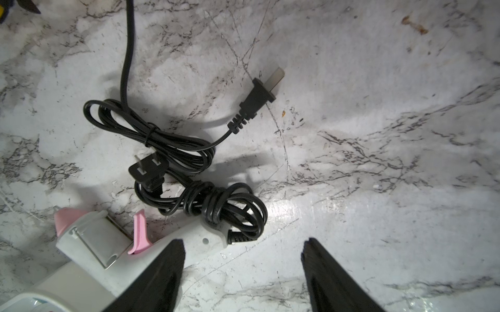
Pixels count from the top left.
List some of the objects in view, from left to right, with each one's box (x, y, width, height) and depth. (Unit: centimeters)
- white plastic container: [0, 262, 116, 50]; 17.4 cm
- black power cord: [83, 0, 201, 243]; 17.4 cm

